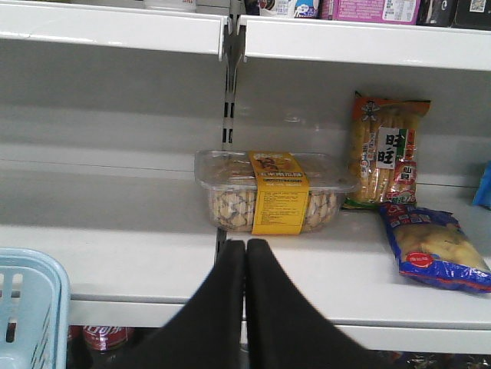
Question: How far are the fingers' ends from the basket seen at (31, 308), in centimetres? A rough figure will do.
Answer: 35 centimetres

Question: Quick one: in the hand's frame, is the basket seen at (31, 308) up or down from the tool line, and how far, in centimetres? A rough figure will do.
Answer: down: 19 centimetres

